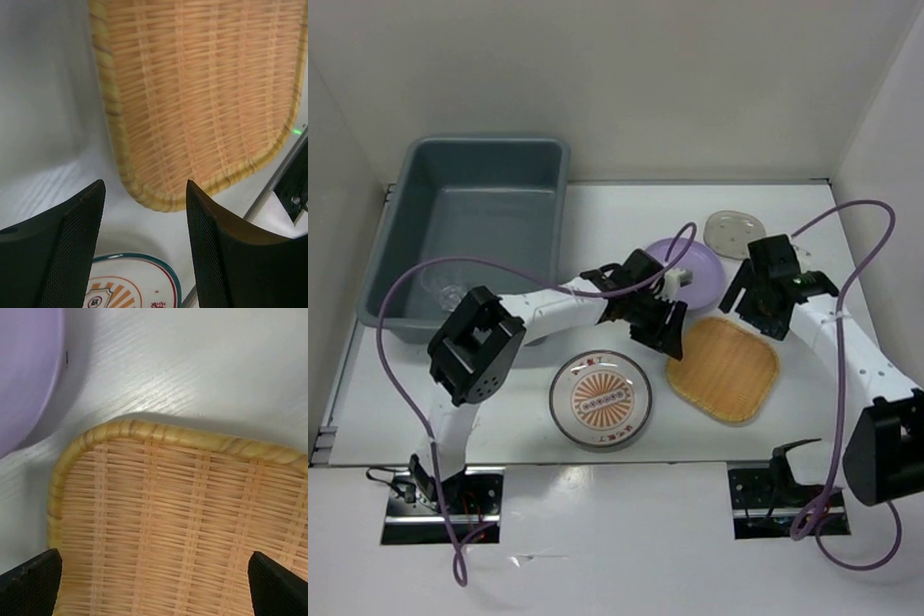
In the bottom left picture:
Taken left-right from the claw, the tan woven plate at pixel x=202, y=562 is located 30 mm to the right.
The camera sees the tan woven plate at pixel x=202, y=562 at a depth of 259 mm.
